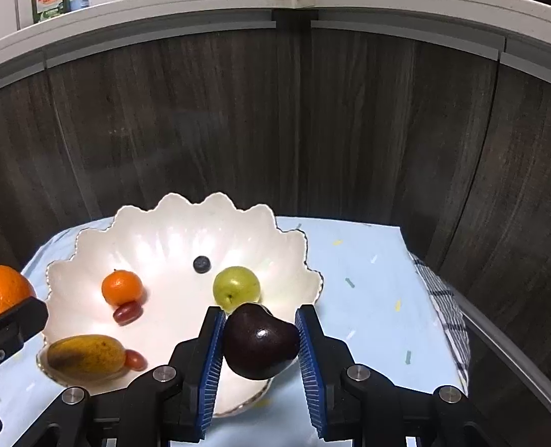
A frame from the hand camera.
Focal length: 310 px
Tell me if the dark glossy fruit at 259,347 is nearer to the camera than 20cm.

Yes.

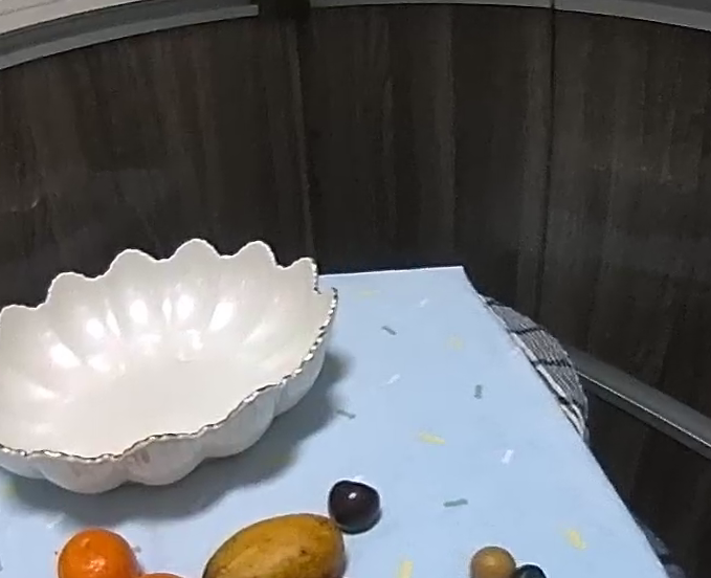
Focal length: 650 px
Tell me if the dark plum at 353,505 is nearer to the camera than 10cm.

No.

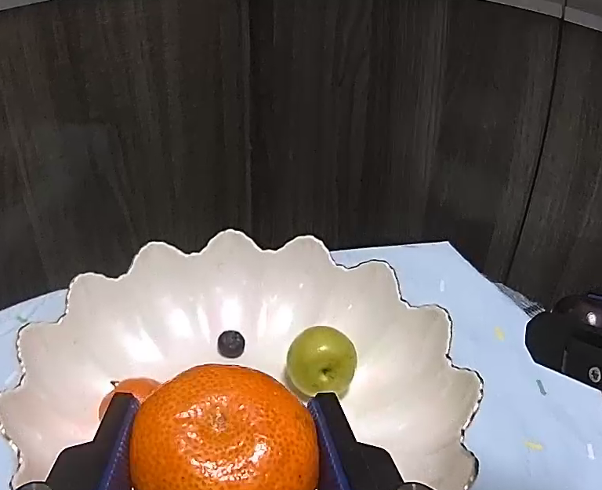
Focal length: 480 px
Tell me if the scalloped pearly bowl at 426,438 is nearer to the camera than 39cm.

Yes.

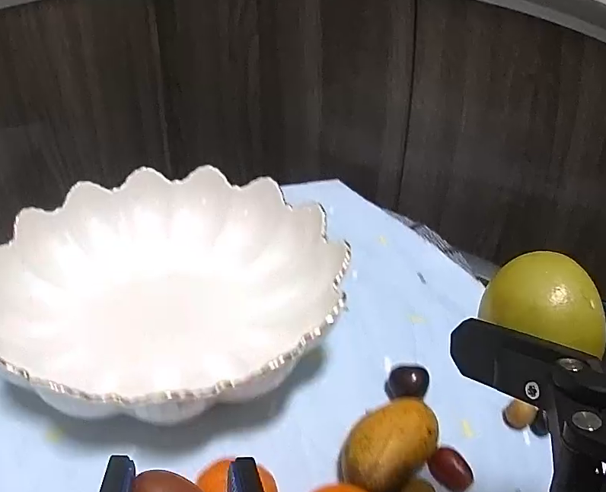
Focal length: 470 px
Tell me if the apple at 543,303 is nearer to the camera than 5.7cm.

No.

